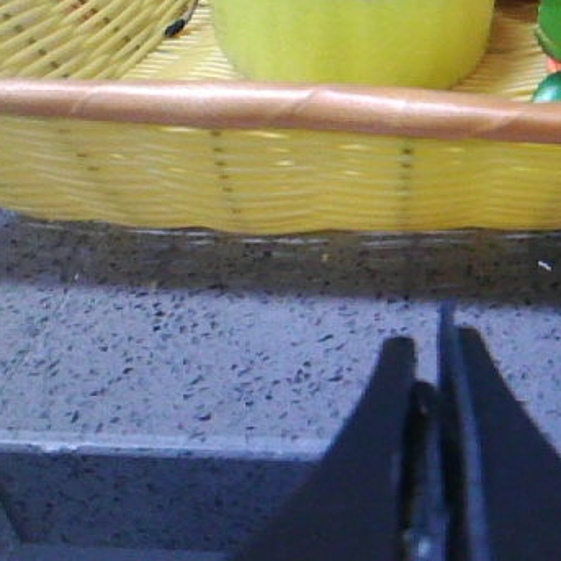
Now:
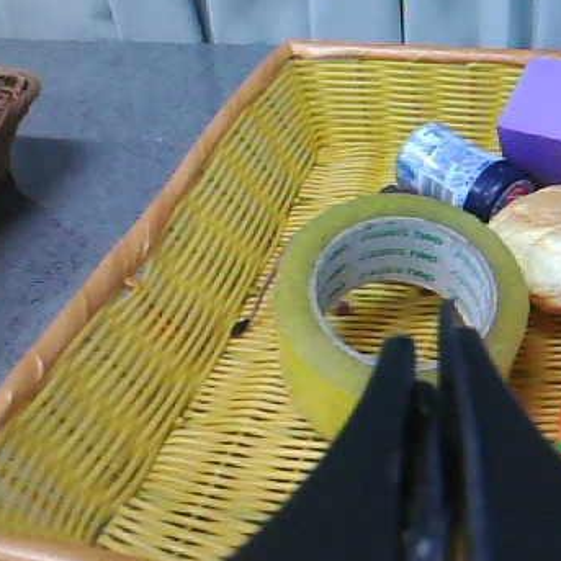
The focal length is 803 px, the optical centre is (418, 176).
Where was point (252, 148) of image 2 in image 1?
out of view
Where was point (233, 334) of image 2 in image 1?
[166, 35]
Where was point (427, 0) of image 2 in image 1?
out of view
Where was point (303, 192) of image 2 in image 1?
out of view
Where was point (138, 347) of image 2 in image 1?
[41, 10]
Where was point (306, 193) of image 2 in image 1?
out of view
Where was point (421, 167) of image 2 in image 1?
out of view
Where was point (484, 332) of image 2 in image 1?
out of view
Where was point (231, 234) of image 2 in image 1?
out of view
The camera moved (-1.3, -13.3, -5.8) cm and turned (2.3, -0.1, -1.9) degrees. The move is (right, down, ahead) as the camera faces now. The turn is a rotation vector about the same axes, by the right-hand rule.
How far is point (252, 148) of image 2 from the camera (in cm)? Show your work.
Match in image 1: out of view, so can't triangulate
Depth by eye ≈ 50.1 cm
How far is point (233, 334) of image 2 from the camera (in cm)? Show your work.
Match in image 1: (166, 35)
Lens distortion: small
With the camera's turn undone = (166, 35) rotated by (-2.3, 0.1, 1.9) degrees = (173, 60)
Parallax in y = 60 − 334 = -274 px
Pixels from centre = 60 − 176 = -116 px
Depth = (focal length × move down − pixels from centre × move ahead) / parallax = (803 × (-13.3) − (-116) × (-5.8)) / (-274) = (-10679.9 − 672.8) / (-274) = -11352.7 / (-274) = 41.4 cm
